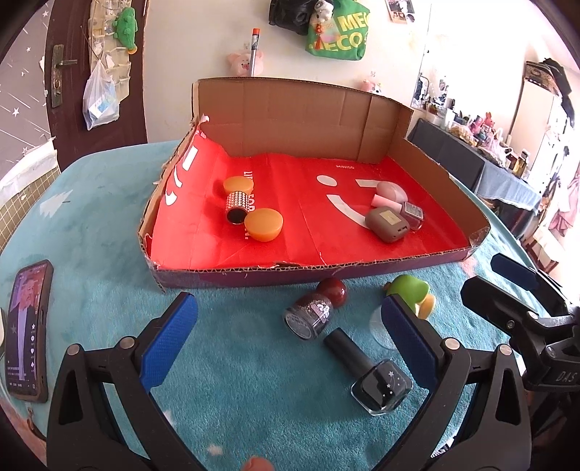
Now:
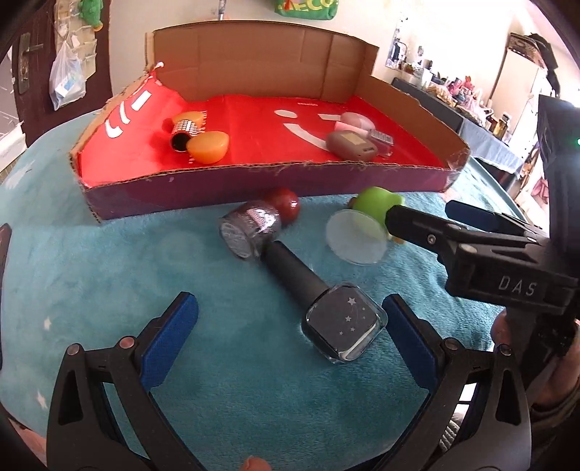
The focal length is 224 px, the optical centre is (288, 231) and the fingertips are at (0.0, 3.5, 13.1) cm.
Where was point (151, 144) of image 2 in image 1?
[206, 213]
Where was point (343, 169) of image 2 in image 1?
[384, 264]
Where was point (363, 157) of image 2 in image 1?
[398, 237]
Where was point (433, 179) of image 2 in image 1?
[455, 255]
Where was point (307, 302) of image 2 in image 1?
[360, 374]
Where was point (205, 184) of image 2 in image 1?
[272, 277]
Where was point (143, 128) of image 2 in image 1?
[196, 194]
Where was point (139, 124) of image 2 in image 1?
[191, 188]
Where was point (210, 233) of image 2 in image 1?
[273, 315]
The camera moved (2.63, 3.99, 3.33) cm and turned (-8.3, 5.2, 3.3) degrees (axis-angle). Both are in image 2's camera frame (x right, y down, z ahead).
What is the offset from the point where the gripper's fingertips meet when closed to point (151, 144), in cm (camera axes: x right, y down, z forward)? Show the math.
Same point in image 1: (206, 213)
Lens distortion: too large to triangulate
Depth ≈ 17.6 cm
Right of the camera ≈ -13.2 cm
Down from the camera ≈ -8.4 cm
From the fingertips = (right, down, depth) - fingertips = (-13.2, -8.4, 17.6) - (0.0, 3.5, 13.1) = (-13.2, -11.9, 4.5) cm
Between the fingers? no
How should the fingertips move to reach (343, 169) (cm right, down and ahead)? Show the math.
Same point in image 1: (384, 264)
Lens distortion: too large to triangulate
Depth ≈ 14.6 cm
Right of the camera ≈ 3.8 cm
Down from the camera ≈ -4.2 cm
From the fingertips = (right, down, depth) - fingertips = (3.8, -4.2, 14.6) - (0.0, 3.5, 13.1) = (3.8, -7.7, 1.5) cm
Between the fingers? no
